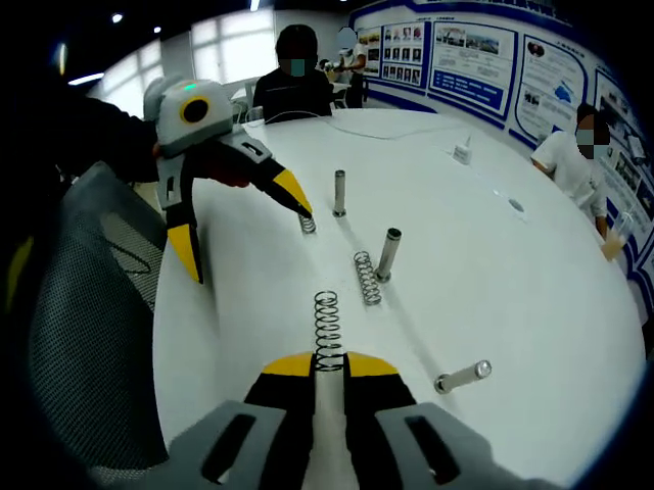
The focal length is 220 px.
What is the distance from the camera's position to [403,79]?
89.90 inches

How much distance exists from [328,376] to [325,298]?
6.8 centimetres

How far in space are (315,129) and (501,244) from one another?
51.0 cm

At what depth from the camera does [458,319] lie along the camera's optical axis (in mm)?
168

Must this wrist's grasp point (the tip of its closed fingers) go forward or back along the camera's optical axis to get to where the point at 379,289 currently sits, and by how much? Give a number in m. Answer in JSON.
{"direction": "forward", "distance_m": 0.067}

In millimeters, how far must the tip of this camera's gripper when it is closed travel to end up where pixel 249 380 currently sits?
77

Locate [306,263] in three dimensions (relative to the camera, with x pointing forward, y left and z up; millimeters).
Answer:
(213, 24, -12)

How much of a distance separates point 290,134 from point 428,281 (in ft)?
1.58

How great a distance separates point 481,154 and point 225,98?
2.124 ft

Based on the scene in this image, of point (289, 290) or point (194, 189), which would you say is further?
point (194, 189)

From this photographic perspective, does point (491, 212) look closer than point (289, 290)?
No

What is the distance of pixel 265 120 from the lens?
1.894 ft

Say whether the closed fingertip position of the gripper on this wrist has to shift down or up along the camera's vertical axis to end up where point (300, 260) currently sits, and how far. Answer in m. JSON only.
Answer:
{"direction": "up", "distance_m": 0.053}

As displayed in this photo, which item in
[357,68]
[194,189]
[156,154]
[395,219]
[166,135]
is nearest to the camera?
[166,135]

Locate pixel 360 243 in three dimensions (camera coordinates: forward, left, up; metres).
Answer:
(0.230, -0.032, 0.009)

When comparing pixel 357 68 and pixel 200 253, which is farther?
pixel 357 68

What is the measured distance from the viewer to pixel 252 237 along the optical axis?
23.7 centimetres

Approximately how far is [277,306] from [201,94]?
0.20 meters

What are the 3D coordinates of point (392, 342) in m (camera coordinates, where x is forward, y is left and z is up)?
(0.158, -0.050, -0.073)

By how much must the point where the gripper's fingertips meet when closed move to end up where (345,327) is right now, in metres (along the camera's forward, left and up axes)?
(0.043, -0.008, 0.000)

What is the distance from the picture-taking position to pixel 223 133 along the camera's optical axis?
17.0cm

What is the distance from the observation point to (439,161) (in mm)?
389

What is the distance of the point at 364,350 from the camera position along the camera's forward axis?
0.15 metres

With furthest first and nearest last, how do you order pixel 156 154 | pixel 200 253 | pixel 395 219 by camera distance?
pixel 395 219, pixel 200 253, pixel 156 154

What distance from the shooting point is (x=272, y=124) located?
0.58 m

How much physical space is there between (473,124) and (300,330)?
2.60 metres

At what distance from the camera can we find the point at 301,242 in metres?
0.23
